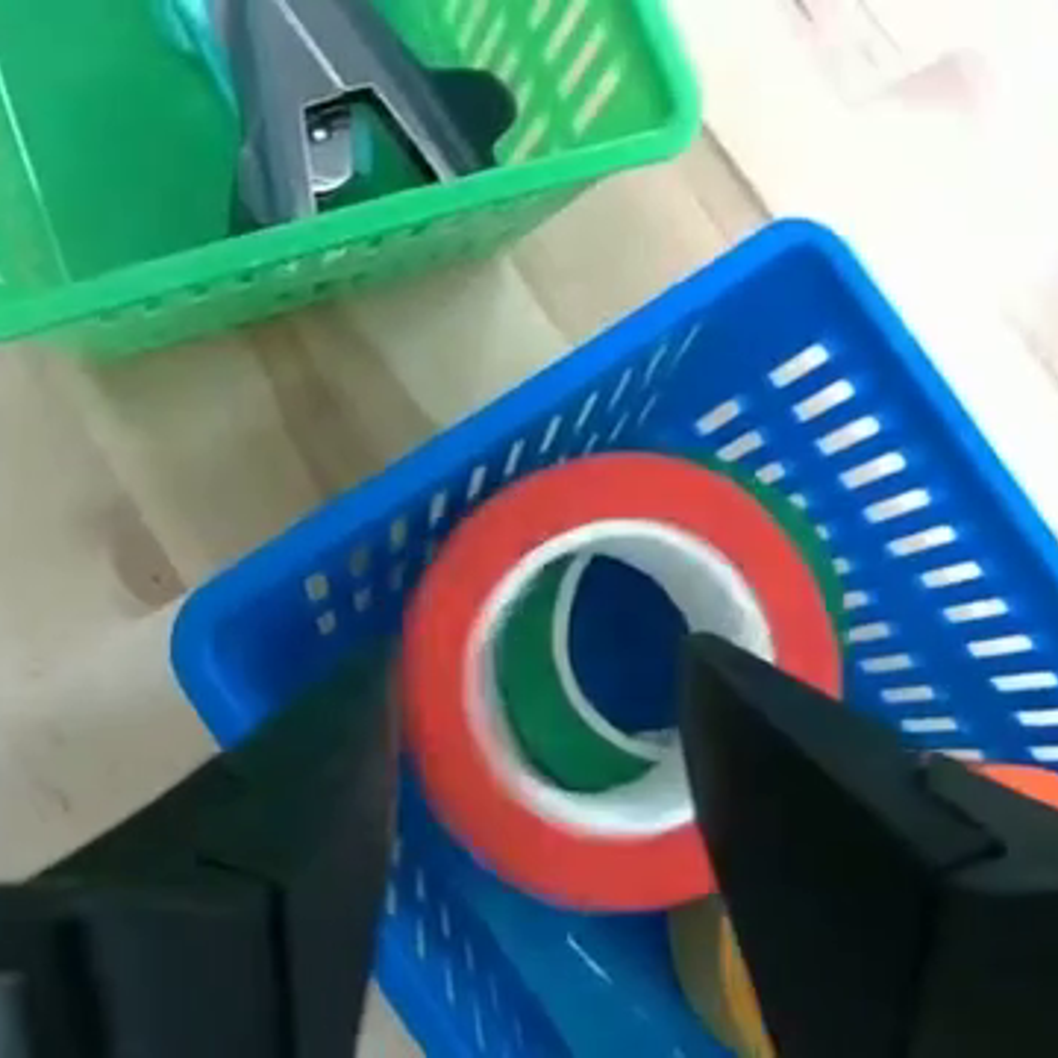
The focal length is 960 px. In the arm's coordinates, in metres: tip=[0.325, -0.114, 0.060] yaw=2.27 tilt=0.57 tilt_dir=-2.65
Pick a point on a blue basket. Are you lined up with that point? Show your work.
Blue basket: at (824, 295)
Going straight down, the gripper lands at: (539, 694)
Error right in the picture ≈ 0.038 m
Error up in the picture ≈ 0.052 m
Picture right, in the arm's axes = (cos(yaw), sin(yaw)) = (cos(2.27), sin(2.27)) = (-0.644, 0.765)
Picture up, in the arm's axes = (-sin(yaw), cos(yaw)) = (-0.765, -0.644)
Move = error right × picture right + error up × picture up = 0.038 × (-0.644, 0.765) + 0.052 × (-0.765, -0.644) = (-0.064, -0.004) m
Goal = tip + move = (0.325, -0.114) + (-0.064, -0.004) = (0.261, -0.118) m
Distance to move = √((-0.064)² + (-0.004)²) = 0.064 m
Lined up (within 0.02 m)? 0.064 ≥ 0.02, so no
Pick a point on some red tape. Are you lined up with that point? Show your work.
Red tape: at (533, 824)
Going straight down, the gripper lands at: (539, 694)
Error right in the picture ≈ -0.002 m
Error up in the picture ≈ -0.015 m
Picture right, in the arm's axes = (cos(yaw), sin(yaw)) = (cos(2.27), sin(2.27)) = (-0.644, 0.765)
Picture up, in the arm's axes = (-sin(yaw), cos(yaw)) = (-0.765, -0.644)
Move = error right × picture right + error up × picture up = -0.002 × (-0.644, 0.765) + (-0.015) × (-0.765, -0.644) = (0.013, 0.008) m
Goal = tip + move = (0.325, -0.114) + (0.013, 0.008) = (0.338, -0.106) m
Distance to move = √(0.013² + 0.008²) = 0.015 m
Lined up (within 0.02 m)? 0.015 < 0.02, so yes
